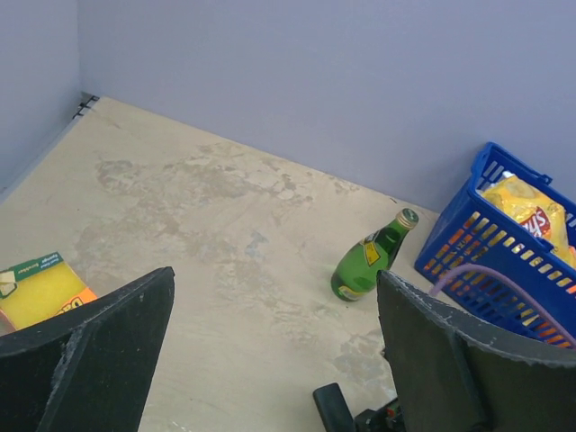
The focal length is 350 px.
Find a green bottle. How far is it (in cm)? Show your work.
Pixel: (374, 254)
Endpoints: (361, 241), (390, 265)
Size in the image = √((390 − 361)² + (265 − 241)²) = 38 px
Real size ≈ 5.4 cm
Depth = focal length × real size / size in the image = 350 × 5.4 / 38 = 49.7 cm
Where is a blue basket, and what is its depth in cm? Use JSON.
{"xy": [472, 231], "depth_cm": 58.0}
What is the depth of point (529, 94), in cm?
66.1
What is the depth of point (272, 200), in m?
0.666
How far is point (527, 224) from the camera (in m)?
0.586
